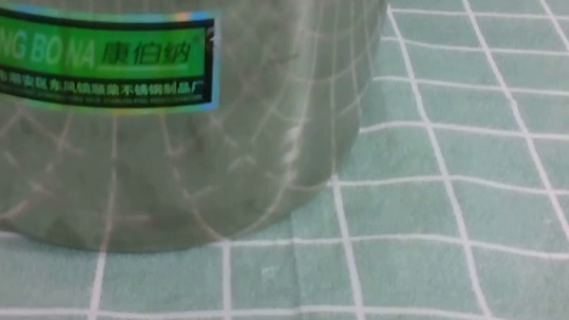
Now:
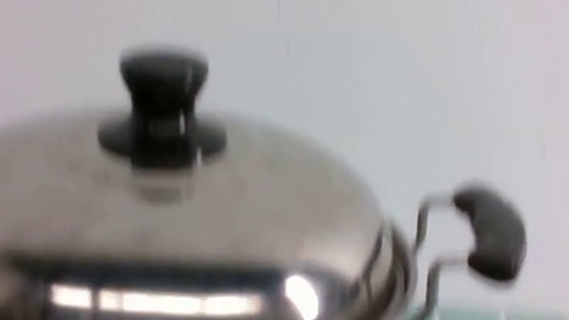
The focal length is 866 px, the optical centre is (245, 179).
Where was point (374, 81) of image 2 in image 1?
out of view
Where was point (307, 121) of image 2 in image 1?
out of view
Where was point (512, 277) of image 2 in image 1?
out of view
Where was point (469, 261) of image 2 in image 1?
out of view
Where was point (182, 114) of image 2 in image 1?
out of view
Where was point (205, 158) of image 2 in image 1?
out of view
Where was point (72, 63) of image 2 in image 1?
out of view
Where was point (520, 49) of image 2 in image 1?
out of view
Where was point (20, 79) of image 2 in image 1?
out of view
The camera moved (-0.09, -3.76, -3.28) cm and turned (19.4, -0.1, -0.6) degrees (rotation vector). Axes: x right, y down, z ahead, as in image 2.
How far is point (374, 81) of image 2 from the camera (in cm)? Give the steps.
Match in image 1: out of view, so can't triangulate
Estimated depth ≈ 56.7 cm
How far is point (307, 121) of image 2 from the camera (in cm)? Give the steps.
Match in image 1: out of view, so can't triangulate
Estimated depth ≈ 57.6 cm
